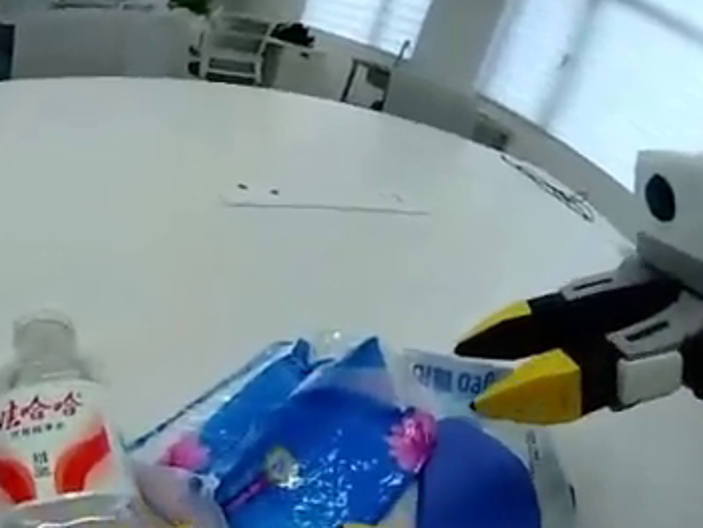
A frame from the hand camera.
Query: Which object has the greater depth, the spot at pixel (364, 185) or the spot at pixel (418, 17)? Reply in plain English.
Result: I think the spot at pixel (418, 17).
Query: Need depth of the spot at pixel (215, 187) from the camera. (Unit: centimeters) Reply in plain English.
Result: I'd estimate 41.5 centimetres.
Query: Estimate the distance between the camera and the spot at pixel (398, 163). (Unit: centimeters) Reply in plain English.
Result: About 75.1 centimetres from the camera.
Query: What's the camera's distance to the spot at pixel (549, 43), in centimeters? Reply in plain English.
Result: Roughly 230.2 centimetres.
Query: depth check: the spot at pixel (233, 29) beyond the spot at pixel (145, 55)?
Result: yep
